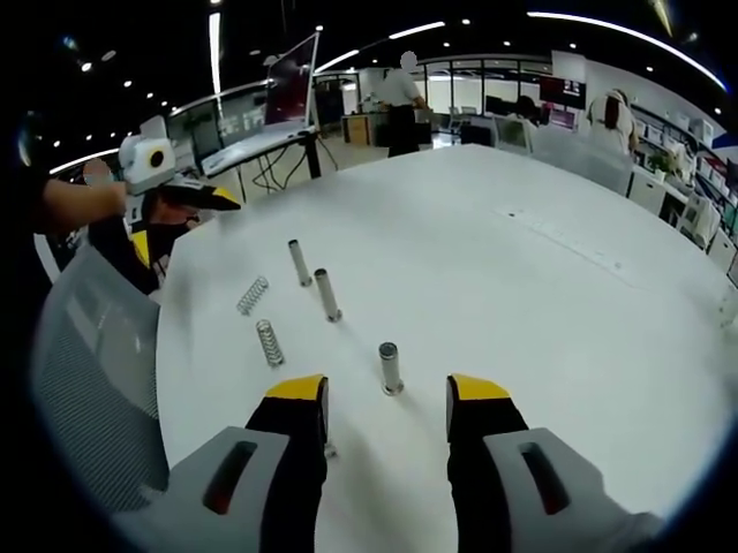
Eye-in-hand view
Which is at less depth: the spot at (x=179, y=211) or the spot at (x=411, y=482)?

The spot at (x=411, y=482).

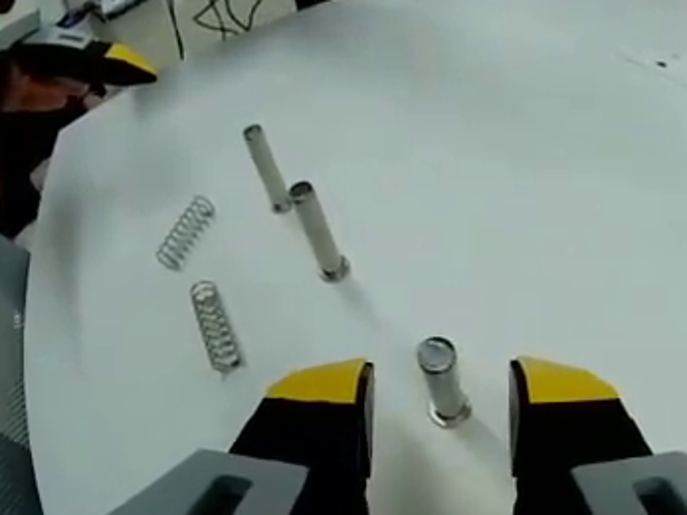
Which is at less depth: the spot at (x=438, y=432) or the spot at (x=153, y=337)?

The spot at (x=438, y=432).

